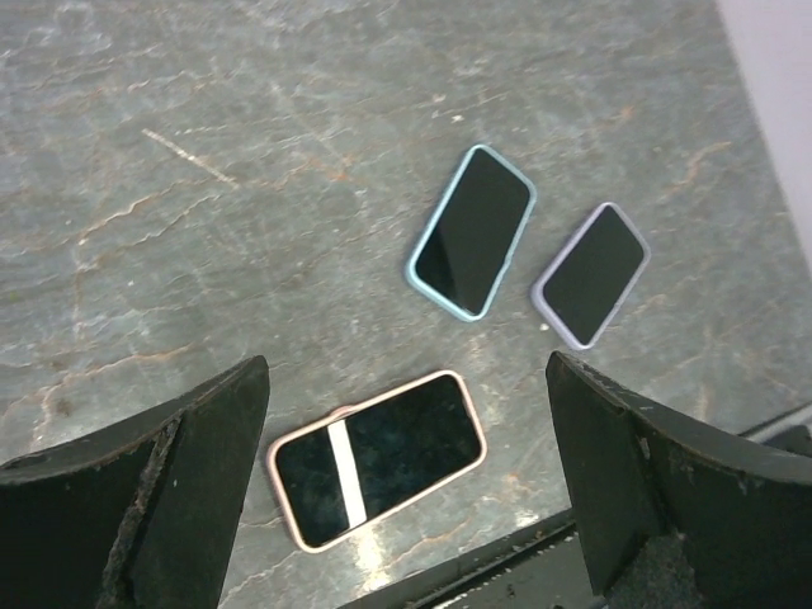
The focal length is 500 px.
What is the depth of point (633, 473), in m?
0.092
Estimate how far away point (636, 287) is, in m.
0.499
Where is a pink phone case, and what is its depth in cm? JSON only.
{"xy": [345, 411], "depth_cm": 33.7}
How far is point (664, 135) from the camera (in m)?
0.577
